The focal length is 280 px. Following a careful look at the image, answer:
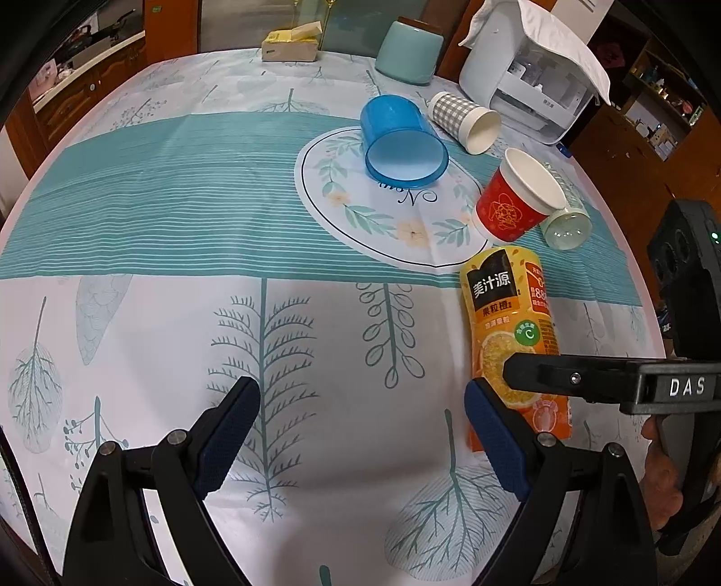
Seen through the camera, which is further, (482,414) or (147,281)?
(147,281)

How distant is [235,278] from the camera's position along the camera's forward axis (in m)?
0.16

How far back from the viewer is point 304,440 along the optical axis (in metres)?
0.13

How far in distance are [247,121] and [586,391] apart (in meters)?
0.35

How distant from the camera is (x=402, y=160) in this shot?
209 millimetres

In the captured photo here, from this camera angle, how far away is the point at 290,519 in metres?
0.11

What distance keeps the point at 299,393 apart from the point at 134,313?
11.9cm

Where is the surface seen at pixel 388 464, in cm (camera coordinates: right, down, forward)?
(1.7, 8.9, 13.7)

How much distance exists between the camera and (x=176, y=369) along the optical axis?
130mm

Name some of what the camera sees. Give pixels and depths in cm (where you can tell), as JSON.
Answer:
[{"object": "blue cup", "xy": [399, 144], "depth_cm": 19.1}, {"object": "white appliance", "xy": [532, 77]}, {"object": "checked paper cup", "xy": [464, 120], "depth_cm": 26.0}, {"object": "red paper cup", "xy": [518, 199], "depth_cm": 18.0}]

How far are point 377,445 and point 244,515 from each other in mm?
85

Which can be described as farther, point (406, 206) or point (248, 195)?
point (406, 206)

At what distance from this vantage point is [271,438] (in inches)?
5.10

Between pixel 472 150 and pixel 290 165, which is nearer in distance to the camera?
pixel 290 165

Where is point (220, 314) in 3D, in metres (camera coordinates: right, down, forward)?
(-0.082, 0.005, 0.150)

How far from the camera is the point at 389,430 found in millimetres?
145

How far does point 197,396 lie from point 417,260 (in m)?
0.17

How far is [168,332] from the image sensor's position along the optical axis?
13.7 centimetres
